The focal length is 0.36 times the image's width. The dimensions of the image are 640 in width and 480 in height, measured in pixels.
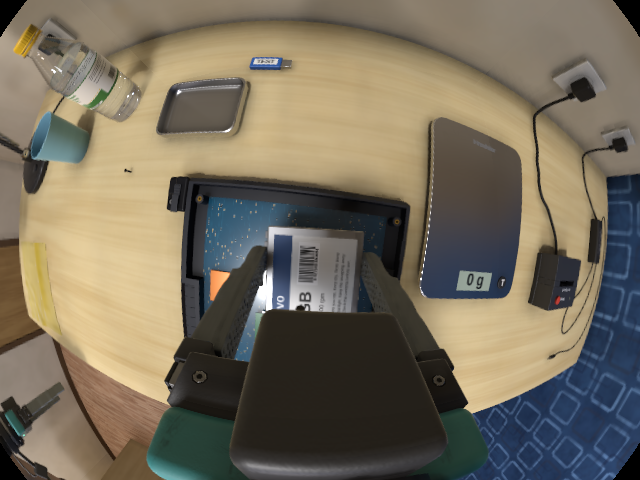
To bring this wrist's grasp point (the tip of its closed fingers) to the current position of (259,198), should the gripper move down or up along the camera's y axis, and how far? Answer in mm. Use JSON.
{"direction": "up", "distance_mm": 56}

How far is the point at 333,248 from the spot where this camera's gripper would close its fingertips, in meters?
0.017

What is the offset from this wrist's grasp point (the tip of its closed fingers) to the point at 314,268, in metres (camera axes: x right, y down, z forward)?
(0.000, 0.006, -0.004)

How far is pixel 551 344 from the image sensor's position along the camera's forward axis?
0.287m

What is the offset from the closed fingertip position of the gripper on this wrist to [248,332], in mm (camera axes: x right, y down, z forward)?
(-74, 87, 59)

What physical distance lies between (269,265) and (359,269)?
0.066m

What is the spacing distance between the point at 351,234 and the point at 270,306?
8.1 cm

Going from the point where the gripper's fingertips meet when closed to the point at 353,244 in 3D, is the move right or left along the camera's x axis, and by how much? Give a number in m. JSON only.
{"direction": "right", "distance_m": 0.028}

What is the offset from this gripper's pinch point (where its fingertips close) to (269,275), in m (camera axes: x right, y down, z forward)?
(-0.033, 0.011, -0.006)

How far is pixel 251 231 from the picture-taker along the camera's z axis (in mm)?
220

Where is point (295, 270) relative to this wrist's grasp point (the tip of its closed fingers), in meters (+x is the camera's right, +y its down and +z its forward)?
(-0.014, 0.008, -0.005)

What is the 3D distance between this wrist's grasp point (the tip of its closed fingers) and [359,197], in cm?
8.1

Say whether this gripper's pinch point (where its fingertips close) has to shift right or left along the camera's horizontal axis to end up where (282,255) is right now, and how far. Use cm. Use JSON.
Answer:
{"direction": "left", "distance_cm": 2.3}

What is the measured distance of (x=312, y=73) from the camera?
22.7 cm

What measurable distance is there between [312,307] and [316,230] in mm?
57

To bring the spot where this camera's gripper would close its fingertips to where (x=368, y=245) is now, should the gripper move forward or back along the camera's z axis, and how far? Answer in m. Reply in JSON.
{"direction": "forward", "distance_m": 0.059}

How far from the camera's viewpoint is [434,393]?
0.048m

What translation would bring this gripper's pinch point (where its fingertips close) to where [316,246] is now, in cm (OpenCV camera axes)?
(0.2, -1.0, -0.5)

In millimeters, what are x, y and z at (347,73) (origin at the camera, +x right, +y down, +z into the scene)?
(34, -206, 229)

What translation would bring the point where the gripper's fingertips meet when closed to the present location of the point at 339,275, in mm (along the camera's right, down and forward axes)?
(18, 12, -3)
